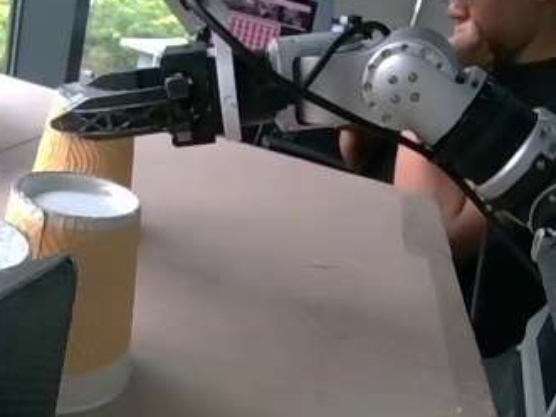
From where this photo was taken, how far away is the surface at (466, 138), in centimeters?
40.8 cm
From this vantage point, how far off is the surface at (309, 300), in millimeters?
430 mm
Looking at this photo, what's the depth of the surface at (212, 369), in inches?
12.9 in
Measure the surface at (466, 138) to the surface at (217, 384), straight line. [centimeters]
21.0 cm
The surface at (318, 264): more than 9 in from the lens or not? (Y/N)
Y
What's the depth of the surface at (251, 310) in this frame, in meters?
0.394 m
